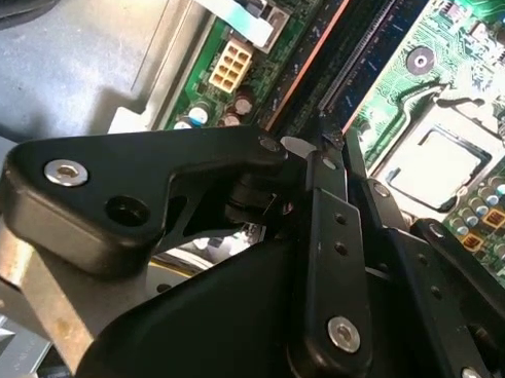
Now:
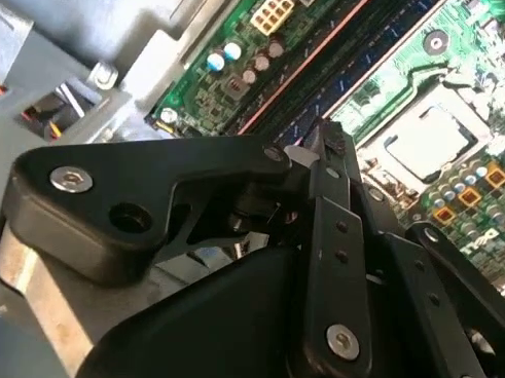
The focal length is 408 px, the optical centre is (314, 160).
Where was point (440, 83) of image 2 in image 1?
[435, 103]
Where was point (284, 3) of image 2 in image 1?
[240, 55]
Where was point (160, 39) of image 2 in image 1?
[123, 116]
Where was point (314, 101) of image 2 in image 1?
hidden
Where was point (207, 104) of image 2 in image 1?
hidden
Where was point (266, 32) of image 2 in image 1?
[229, 89]
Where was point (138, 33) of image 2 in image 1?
[101, 112]
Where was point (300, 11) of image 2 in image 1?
[262, 59]
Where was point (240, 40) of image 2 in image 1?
[205, 101]
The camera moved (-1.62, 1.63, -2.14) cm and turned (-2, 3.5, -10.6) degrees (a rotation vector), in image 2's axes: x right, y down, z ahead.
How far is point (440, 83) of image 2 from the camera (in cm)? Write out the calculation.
Match in image 1: (435, 103)
Lens distortion: small
With the camera's turn undone = (435, 103) rotated by (2, -3.5, 10.6) degrees = (419, 110)
Disparity in y = 110 - 83 = 27 px
Pixels from centre = 110 - 160 = -50 px
Depth = (focal length · move down - pixels from centre · move ahead) / disparity = (408 · 1.63 - (-50) · (-2.14)) / 27 = (665.04 - 107) / 27 = 558.04 / 27 = 20.7 cm
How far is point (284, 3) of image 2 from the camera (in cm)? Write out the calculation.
Match in image 1: (240, 55)
Lens distortion: small
With the camera's turn undone = (240, 55) rotated by (2, -3.5, 10.6) degrees = (236, 24)
Disparity in x = 236 - 284 = -48 px
Pixels from centre = 236 - 314 = -78 px
Depth = (focal length · move right - pixels from centre · move ahead) / disparity = (408 · (-1.62) - (-78) · (-2.14)) / (-48) = (-660.96 - 166.92) / (-48) = -827.88 / (-48) = 17.2 cm
